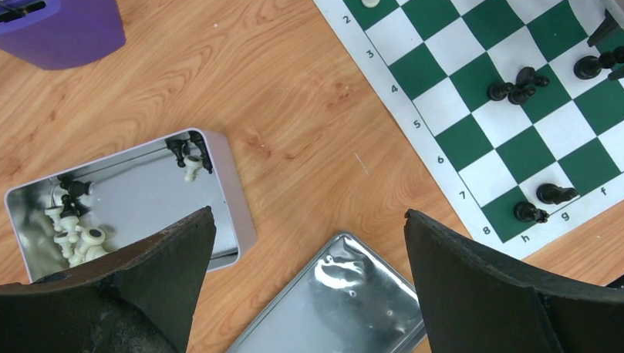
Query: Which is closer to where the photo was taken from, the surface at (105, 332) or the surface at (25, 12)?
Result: surface at (105, 332)
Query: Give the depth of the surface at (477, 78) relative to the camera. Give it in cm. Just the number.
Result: 28.3
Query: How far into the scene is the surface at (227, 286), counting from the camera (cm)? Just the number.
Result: 31.9
